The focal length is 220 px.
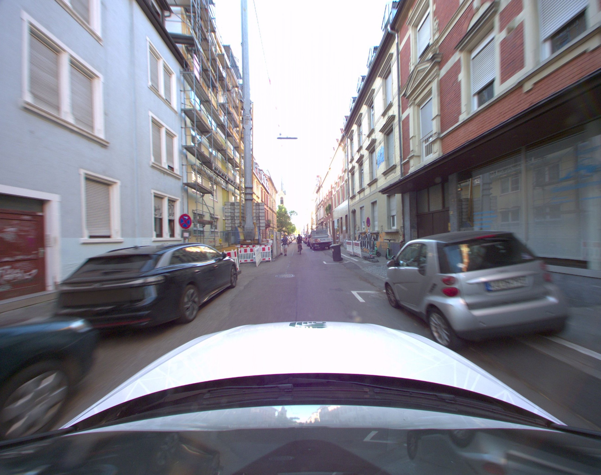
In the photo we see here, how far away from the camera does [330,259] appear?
1531 centimetres

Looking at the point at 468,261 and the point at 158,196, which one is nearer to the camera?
the point at 468,261

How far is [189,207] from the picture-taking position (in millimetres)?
13603

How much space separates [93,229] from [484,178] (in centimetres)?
1272

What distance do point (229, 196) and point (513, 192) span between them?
20476mm

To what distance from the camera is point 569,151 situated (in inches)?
192

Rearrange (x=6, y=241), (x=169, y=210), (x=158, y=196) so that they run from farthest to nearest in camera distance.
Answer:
(x=169, y=210) → (x=158, y=196) → (x=6, y=241)

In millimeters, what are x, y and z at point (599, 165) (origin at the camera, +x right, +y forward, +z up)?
(5263, 4021, 1247)

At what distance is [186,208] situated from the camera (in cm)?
1289

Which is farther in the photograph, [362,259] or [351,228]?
[351,228]

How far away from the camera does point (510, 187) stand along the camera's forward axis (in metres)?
6.24

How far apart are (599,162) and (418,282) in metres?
4.29

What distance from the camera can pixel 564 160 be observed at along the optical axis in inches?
195

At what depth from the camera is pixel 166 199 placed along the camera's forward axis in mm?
11027

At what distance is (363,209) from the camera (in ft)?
62.9

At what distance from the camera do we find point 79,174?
22.3 feet

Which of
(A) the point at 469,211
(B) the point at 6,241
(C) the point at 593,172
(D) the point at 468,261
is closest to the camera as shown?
(D) the point at 468,261

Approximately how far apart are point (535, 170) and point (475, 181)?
6.32 feet

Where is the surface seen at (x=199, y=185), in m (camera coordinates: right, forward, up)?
(-6.05, 12.92, 2.89)

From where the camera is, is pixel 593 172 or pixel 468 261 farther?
pixel 593 172

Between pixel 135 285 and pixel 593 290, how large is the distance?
26.5ft

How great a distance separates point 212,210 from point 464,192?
51.9 ft

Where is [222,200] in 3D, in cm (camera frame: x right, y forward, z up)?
(-725, 1985, 308)
